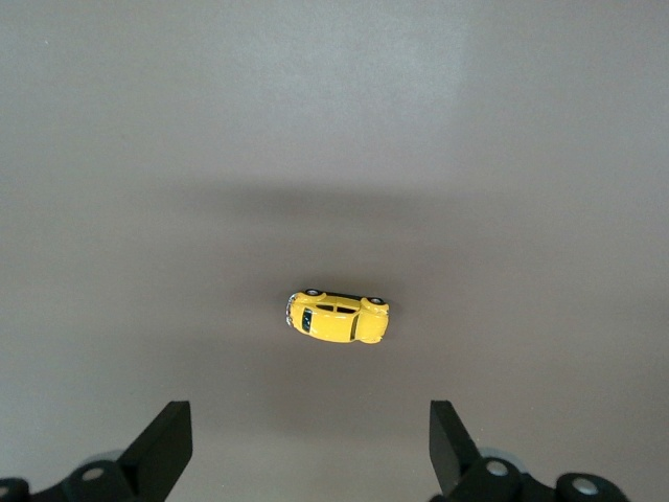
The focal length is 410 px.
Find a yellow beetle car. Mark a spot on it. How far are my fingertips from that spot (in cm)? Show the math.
Where the fingertips would meet: at (312, 408), depth ≈ 16.4 cm
Yellow beetle car: at (338, 318), depth ≈ 41.2 cm
Forward = object depth - fingertip depth = 41.2 - 16.4 = 24.8 cm
Right of the fingertips ≈ 1.1 cm
Down from the fingertips ≈ 0.2 cm
Straight-line distance = √(forward² + right² + down²) = √(24.8² + 1.1² + 0.2²) = 24.8 cm
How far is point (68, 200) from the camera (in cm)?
41.6
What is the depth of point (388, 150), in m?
0.398
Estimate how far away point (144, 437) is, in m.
0.123
